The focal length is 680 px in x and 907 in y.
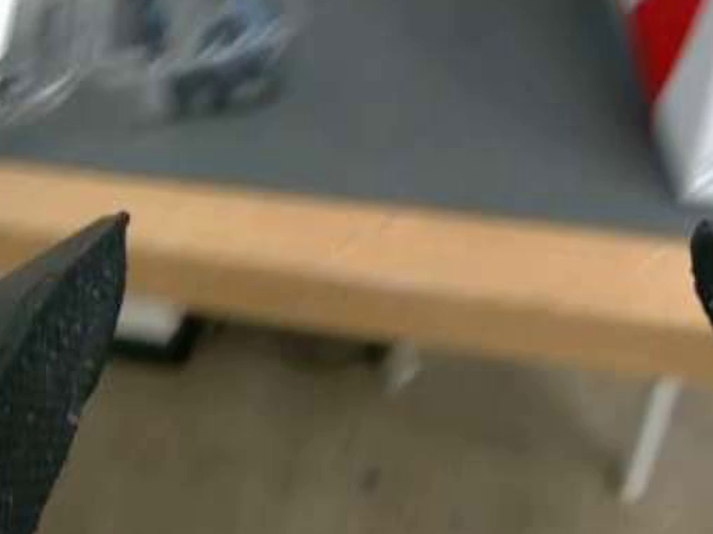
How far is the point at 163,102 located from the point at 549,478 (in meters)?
1.01

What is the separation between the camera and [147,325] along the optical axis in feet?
4.18

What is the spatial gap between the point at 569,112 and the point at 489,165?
0.06 meters

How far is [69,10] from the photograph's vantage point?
0.34 metres

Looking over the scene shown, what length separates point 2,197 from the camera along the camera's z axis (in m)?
0.29

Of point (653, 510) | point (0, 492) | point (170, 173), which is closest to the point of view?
point (0, 492)

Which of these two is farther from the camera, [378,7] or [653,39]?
[378,7]

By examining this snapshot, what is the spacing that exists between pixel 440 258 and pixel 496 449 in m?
1.00

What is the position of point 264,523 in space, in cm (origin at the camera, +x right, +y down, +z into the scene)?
(-15.0, 31.1, 112.2)

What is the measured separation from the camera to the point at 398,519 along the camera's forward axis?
1.14m

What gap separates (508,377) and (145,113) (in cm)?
107.0

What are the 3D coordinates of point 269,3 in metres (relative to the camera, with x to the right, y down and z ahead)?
(-0.049, -0.111, 0.373)

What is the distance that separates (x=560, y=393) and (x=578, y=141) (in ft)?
3.37

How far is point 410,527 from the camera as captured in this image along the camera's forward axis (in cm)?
112.6

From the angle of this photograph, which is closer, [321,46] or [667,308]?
[667,308]

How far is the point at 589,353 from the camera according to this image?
250 millimetres

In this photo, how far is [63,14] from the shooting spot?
1.126 ft

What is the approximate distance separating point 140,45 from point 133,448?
923 mm

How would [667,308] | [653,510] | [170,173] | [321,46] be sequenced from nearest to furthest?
1. [667,308]
2. [170,173]
3. [321,46]
4. [653,510]

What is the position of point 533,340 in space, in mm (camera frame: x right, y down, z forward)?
(65, 20, 252)

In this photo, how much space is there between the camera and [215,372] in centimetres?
129.2

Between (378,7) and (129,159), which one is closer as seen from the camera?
(129,159)

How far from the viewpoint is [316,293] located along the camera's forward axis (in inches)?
10.28
